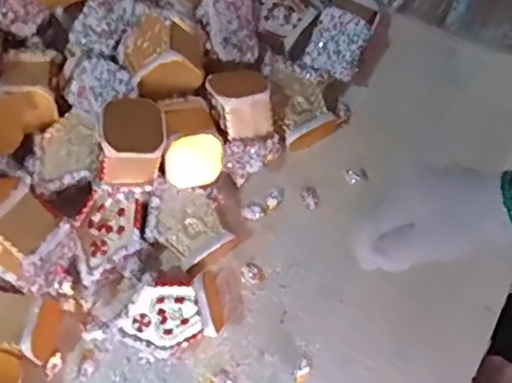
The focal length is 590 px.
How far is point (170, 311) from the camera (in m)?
0.467
